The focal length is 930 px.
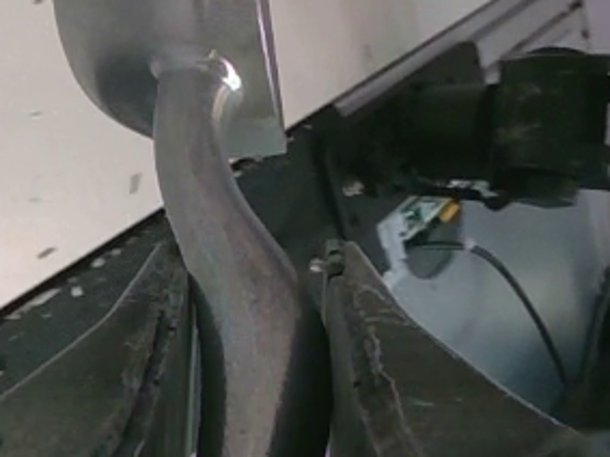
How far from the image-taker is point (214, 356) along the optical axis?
11.8 cm

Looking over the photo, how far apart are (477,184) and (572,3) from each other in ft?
1.06

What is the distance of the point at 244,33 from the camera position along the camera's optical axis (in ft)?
0.52

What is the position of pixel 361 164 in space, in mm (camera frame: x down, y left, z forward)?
(-40, -34, 576)

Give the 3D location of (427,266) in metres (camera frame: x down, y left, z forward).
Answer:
(0.025, -0.084, 0.651)

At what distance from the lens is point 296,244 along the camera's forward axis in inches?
21.28

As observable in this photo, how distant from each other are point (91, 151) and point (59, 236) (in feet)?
0.14

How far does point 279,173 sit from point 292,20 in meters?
0.09

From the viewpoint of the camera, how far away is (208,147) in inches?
5.73

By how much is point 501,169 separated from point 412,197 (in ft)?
0.32

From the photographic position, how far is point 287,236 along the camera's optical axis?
1.748ft

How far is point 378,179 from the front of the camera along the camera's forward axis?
584mm

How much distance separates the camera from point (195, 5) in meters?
0.16

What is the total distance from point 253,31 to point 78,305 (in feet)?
0.96

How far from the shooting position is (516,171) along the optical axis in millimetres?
535

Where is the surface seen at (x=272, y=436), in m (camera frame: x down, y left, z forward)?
(0.024, 0.004, 0.110)

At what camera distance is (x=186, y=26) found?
0.515 feet
